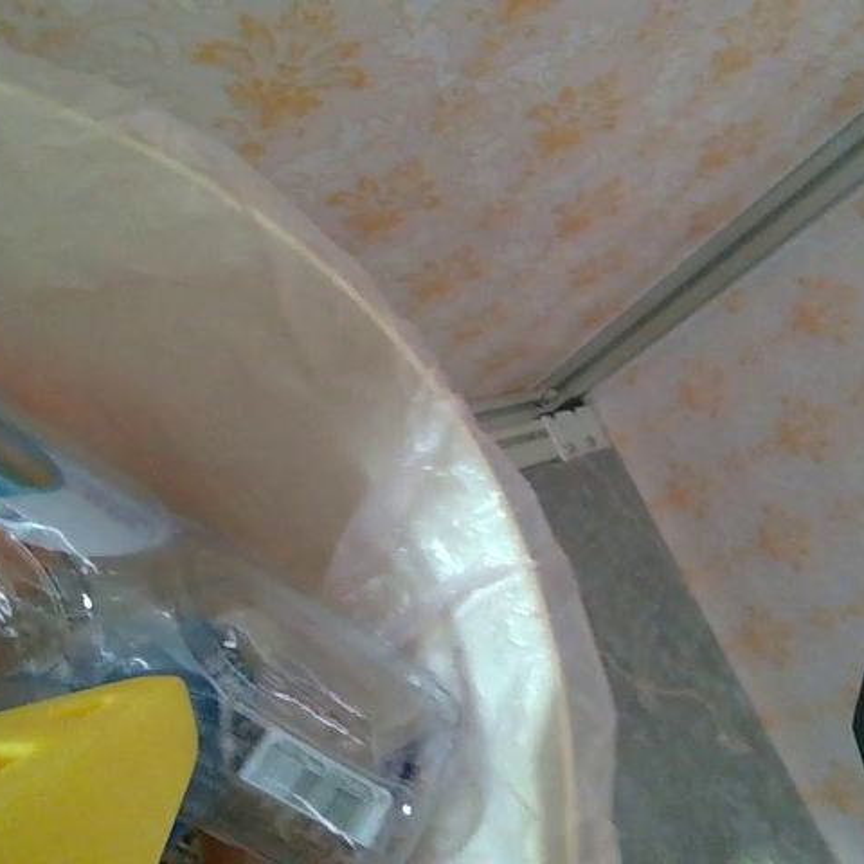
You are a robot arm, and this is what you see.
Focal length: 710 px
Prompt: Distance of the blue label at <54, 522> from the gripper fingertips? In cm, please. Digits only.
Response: 13.3

